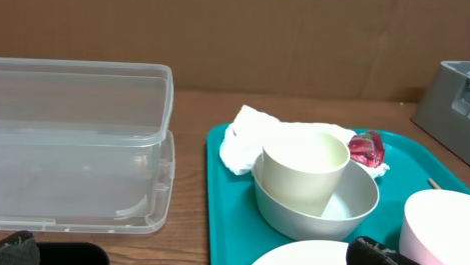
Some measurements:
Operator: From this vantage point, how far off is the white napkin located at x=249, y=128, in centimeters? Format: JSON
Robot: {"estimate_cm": 44.2}
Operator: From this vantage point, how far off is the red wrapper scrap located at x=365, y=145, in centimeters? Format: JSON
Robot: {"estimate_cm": 40.3}
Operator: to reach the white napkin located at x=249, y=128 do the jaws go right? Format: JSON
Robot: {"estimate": true}
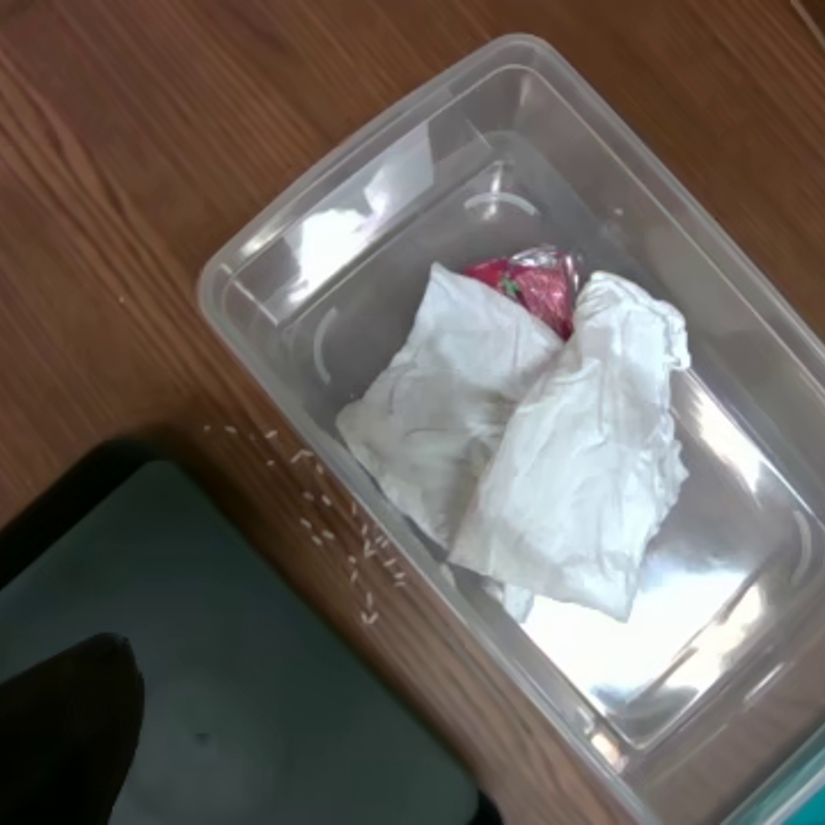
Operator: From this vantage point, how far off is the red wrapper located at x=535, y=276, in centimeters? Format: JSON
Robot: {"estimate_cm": 38.8}
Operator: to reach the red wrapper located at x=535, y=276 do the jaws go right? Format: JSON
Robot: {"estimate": true}
